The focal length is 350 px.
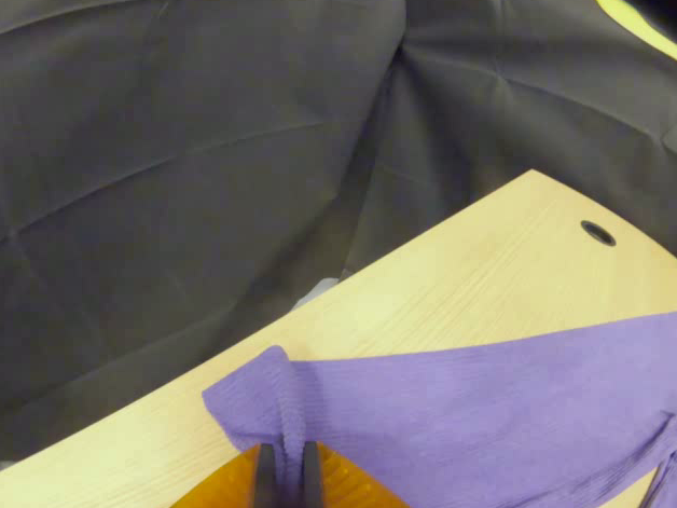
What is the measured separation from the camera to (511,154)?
0.648m

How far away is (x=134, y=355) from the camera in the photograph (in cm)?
69.0

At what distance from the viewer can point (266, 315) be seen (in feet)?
3.291

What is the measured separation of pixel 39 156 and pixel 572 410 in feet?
2.301

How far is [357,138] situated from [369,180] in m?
0.171

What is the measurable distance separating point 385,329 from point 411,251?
0.088 m

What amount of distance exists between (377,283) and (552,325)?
0.135 metres

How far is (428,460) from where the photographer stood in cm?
12.9

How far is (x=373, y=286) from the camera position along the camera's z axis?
0.227 m

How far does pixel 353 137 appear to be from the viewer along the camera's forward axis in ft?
2.740

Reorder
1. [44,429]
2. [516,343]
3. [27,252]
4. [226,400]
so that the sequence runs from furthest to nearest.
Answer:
[44,429] > [27,252] > [516,343] > [226,400]

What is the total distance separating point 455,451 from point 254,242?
0.733 m

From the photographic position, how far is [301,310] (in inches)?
8.07

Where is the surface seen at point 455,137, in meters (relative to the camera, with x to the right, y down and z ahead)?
(0.279, -0.318, 0.743)

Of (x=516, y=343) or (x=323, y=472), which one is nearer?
(x=323, y=472)

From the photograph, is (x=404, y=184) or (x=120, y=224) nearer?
(x=120, y=224)

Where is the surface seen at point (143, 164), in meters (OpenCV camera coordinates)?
(-0.326, -0.192, 0.515)

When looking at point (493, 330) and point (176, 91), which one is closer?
point (493, 330)

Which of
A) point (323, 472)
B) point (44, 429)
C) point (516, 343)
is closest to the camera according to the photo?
point (323, 472)

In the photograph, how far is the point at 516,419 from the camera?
150 millimetres

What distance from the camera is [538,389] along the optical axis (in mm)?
166

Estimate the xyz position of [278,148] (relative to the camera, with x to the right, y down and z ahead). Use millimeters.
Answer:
(-119, -261, 703)

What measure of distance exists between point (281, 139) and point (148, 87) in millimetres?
311
